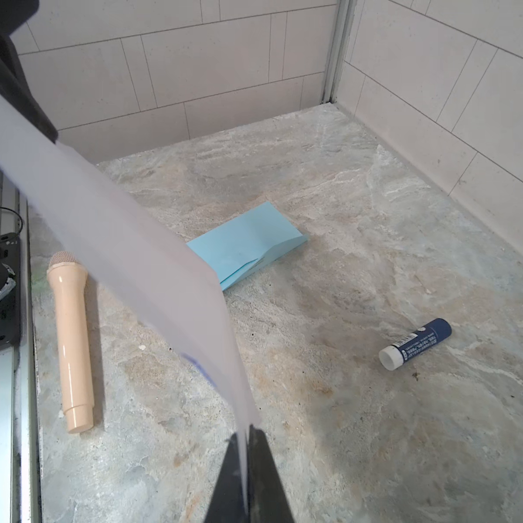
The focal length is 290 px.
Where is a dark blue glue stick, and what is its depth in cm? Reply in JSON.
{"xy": [429, 334], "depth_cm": 36.9}
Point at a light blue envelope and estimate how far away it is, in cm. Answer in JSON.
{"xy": [258, 236], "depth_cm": 49.5}
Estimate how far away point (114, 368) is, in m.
0.38
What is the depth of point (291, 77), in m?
0.72
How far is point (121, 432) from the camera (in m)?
0.34
